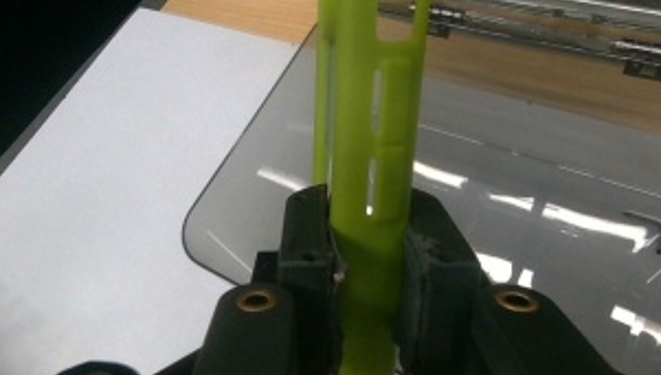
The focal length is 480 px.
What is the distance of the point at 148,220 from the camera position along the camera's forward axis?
0.364 meters

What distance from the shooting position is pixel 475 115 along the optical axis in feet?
1.109

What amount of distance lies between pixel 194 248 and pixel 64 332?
0.589 ft

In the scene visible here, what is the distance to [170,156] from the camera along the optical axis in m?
0.390

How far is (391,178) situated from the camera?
0.276 ft

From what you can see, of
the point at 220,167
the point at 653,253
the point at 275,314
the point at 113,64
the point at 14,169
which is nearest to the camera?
the point at 275,314

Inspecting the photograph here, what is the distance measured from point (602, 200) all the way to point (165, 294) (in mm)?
289

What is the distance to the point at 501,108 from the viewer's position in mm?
336

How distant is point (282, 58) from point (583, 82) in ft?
0.756

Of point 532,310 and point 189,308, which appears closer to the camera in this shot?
point 532,310

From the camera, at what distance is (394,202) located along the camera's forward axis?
8.6 centimetres

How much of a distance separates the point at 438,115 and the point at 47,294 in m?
0.323

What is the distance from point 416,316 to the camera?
0.261 feet

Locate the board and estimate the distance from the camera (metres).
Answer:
(372, 104), 0.081 metres

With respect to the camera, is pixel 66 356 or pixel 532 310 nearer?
pixel 532 310

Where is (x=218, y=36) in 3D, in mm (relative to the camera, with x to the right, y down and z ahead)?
(-105, -141, 445)

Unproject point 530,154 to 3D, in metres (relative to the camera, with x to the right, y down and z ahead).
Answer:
(0.129, -0.021, 0.314)

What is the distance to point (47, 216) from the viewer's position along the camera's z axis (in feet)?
1.286
